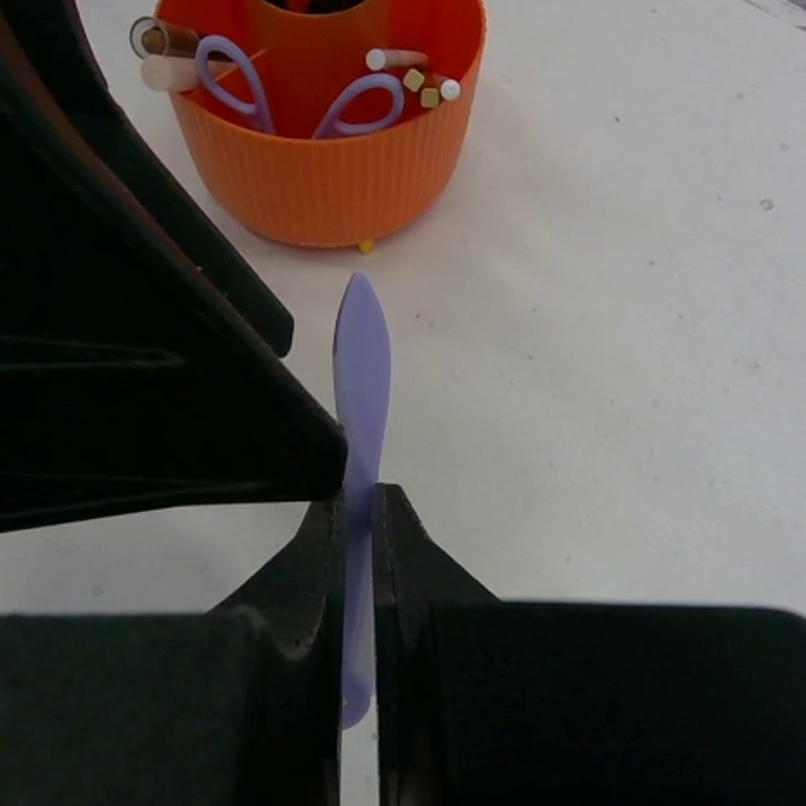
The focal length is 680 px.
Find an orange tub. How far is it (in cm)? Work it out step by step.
Pixel: (300, 191)
Opposite edges: (320, 16), (320, 246)
Span in pixels = 246 - 16 = 230 px
Actual span: about 10.3 cm
Depth = focal length * actual span / span in pixels = 680 * 10.3 / 230 = 30.5 cm
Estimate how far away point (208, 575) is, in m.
0.299
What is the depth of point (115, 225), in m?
0.090
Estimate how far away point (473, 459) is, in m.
0.321
